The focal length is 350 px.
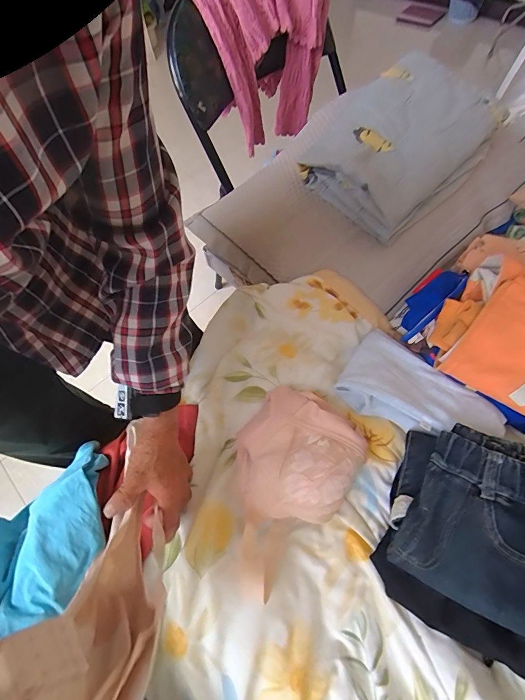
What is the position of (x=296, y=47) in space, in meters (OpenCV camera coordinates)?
(0.078, -0.678, 0.761)

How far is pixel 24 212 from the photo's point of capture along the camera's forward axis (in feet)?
0.568

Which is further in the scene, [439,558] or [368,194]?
[368,194]

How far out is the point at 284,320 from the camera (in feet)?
1.799

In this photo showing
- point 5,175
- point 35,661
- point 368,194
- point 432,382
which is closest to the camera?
point 5,175

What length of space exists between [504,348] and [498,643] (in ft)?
1.101

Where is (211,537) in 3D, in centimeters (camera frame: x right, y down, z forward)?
(-6.3, 23.4, 44.4)

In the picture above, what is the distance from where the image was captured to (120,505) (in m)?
0.396

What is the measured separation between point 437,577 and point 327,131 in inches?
27.05

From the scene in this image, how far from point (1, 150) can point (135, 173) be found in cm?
11.2

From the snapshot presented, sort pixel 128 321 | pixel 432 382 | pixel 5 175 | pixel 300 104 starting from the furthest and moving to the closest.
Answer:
pixel 300 104 > pixel 432 382 > pixel 128 321 > pixel 5 175

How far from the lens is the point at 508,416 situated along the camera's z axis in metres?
0.481

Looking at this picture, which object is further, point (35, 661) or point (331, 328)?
point (331, 328)

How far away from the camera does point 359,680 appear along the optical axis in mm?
385

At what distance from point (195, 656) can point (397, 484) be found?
0.298 metres

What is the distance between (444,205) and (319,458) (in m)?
0.457

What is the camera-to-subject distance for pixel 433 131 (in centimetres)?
59.2

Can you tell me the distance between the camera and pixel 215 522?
453mm

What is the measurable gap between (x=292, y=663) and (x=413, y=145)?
0.755m

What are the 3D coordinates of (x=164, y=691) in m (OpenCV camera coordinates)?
(-0.108, 0.380, 0.401)

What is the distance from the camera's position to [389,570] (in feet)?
1.304

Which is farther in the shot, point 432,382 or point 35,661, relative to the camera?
point 432,382

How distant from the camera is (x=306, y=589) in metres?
0.428
